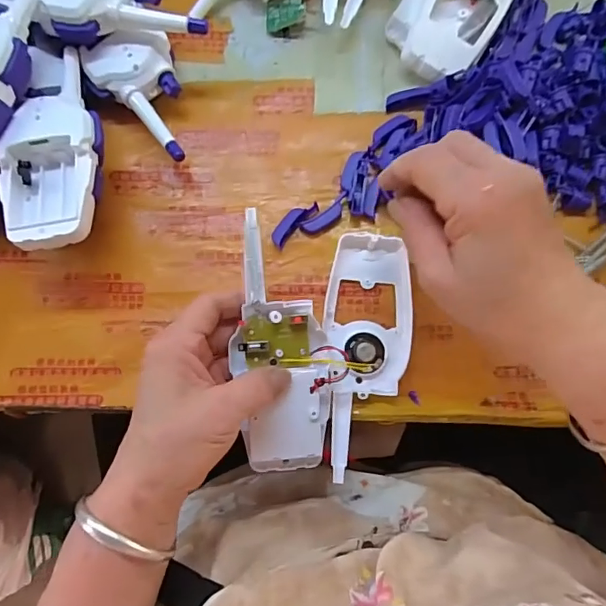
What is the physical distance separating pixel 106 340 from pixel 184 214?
0.111 metres

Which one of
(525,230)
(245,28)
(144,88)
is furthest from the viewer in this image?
(245,28)

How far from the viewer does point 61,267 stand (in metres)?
0.367

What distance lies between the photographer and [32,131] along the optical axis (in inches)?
12.74

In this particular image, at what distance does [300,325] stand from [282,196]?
0.111 m

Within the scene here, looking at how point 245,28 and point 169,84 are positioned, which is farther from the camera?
point 245,28

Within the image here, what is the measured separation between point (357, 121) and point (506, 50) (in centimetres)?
12.2

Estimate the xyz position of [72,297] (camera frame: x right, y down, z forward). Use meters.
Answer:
(-0.171, -0.004, 0.361)

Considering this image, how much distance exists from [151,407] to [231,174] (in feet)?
0.648

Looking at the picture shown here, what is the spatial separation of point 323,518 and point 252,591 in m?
0.082

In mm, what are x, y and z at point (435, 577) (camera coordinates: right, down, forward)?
(71, 149, 268)

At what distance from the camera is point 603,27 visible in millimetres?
393

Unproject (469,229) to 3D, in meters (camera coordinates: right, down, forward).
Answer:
(0.078, -0.034, 0.244)

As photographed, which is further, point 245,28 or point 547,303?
point 245,28

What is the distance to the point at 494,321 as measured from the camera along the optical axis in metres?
0.257

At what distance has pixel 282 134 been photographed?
394 mm

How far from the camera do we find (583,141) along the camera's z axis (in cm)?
37.7

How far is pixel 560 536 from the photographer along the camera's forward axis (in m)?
0.319

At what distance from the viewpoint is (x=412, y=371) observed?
0.353m

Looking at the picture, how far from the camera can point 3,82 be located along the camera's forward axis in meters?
0.321

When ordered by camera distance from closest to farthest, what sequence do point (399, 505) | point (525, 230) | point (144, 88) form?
point (525, 230), point (399, 505), point (144, 88)

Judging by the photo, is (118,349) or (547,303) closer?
(547,303)

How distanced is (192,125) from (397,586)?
342 mm
